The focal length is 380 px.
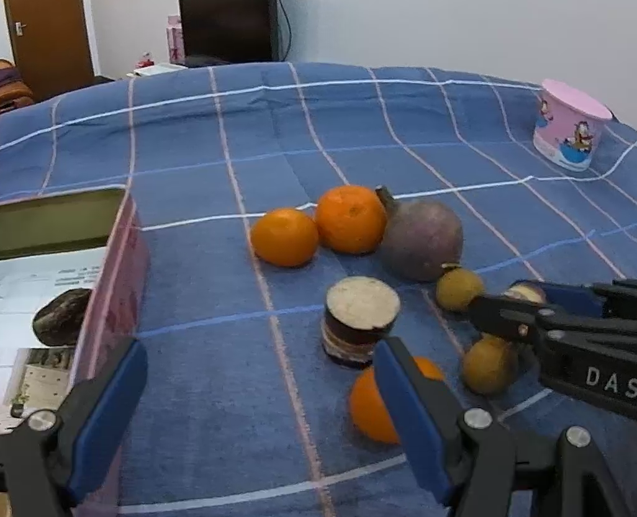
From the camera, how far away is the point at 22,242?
204 mm

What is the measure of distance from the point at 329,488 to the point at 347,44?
154.0cm

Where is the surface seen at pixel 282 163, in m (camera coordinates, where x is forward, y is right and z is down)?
(0.324, -0.031, -0.083)

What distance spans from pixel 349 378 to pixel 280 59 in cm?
172.2

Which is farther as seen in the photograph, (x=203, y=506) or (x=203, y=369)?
(x=203, y=369)

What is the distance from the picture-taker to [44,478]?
47 millimetres

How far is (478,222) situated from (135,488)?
0.906ft

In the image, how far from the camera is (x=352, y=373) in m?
0.171

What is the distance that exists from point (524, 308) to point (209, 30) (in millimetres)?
1982

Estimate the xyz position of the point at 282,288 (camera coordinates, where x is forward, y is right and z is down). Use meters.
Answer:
(0.210, -0.020, 0.017)

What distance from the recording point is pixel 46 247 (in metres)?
0.212

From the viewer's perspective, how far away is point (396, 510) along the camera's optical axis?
122 millimetres

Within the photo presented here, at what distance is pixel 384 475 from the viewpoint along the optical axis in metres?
0.133

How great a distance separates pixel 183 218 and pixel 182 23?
6.695 feet

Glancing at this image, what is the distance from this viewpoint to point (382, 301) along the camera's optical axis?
0.556 feet

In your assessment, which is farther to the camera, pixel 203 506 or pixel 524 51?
pixel 524 51

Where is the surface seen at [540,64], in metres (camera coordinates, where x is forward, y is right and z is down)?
(0.874, 0.681, -0.549)

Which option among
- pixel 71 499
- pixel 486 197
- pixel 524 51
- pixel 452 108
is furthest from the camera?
pixel 524 51

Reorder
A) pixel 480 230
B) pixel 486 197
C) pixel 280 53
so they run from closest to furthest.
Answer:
1. pixel 480 230
2. pixel 486 197
3. pixel 280 53

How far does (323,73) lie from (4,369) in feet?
1.306

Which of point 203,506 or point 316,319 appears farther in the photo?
point 316,319

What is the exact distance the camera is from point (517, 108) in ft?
1.435

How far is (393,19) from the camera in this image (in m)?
1.147
